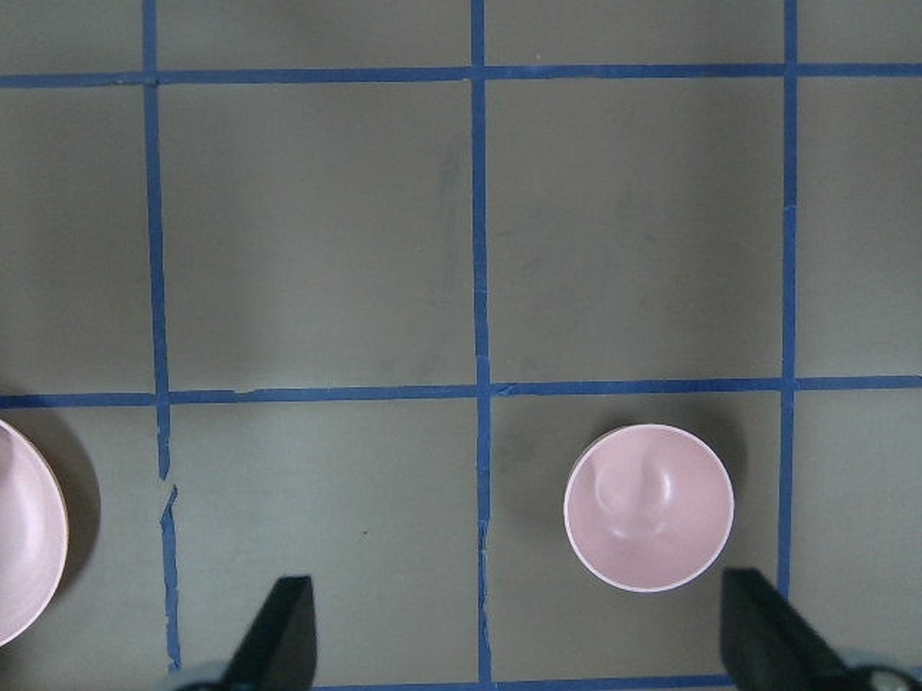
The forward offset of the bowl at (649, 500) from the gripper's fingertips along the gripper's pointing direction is 35.0 cm.
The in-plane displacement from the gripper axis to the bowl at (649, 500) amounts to 12.8 cm right and 9.7 cm down.
